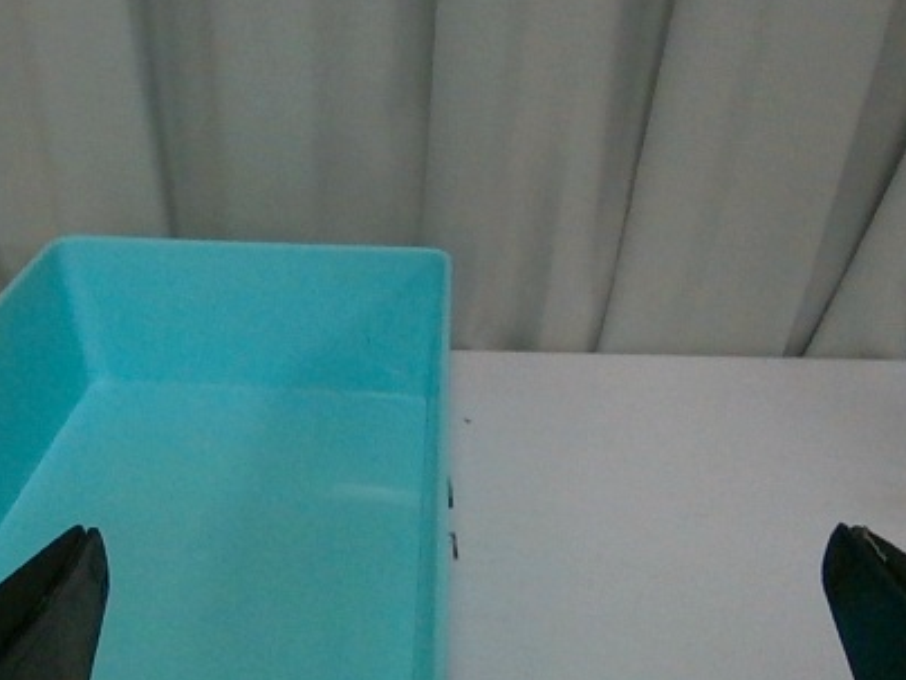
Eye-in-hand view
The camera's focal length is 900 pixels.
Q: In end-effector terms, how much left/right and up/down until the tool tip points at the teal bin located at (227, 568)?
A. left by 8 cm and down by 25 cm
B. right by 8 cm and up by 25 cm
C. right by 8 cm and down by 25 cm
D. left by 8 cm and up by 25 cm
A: A. left by 8 cm and down by 25 cm
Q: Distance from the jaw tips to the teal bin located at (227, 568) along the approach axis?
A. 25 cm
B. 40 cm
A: A. 25 cm
